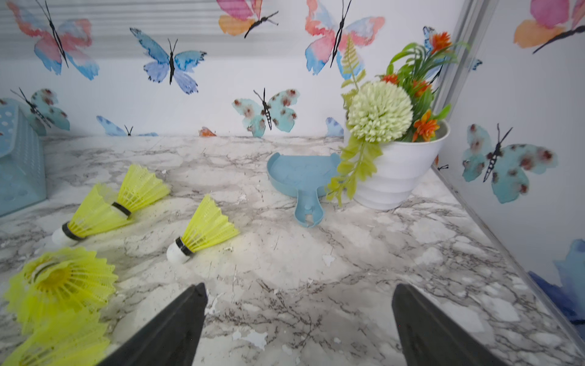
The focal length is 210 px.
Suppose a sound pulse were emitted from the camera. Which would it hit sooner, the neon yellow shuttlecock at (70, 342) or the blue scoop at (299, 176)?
the neon yellow shuttlecock
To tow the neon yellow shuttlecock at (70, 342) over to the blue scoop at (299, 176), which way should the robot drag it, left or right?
right
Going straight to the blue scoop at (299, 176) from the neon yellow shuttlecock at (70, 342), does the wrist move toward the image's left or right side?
right
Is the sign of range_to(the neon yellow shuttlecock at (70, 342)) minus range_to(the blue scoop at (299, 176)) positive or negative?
negative
